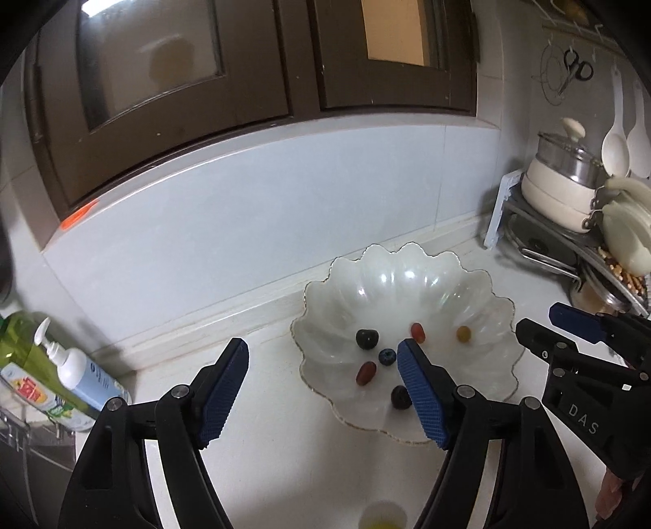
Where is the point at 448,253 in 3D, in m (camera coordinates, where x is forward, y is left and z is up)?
(0.345, -0.192, 0.034)

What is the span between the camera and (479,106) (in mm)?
359

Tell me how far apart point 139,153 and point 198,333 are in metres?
0.262

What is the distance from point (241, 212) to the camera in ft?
0.878

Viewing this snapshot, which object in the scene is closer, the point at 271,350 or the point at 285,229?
the point at 285,229

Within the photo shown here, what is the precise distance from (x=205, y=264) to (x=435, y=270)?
1.059 feet

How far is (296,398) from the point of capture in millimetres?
281

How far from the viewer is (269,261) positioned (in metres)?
0.326

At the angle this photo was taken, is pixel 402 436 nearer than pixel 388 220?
Yes

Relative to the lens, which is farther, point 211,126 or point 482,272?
point 482,272

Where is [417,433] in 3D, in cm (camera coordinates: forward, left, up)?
(18.6, -8.8, -14.7)

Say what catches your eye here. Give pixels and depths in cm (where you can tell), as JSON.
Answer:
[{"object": "yellowish fruit", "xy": [382, 525]}, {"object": "white scalloped bowl", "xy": [411, 281], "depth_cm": 36.5}, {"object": "soap pump bottle", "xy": [77, 379]}]

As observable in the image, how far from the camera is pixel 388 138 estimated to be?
28.1cm

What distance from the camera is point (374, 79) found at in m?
0.279

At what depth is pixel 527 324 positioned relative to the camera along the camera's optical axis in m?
0.123

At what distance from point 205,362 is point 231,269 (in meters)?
0.149

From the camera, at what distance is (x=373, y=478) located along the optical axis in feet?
0.650

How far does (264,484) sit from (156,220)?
1.033ft
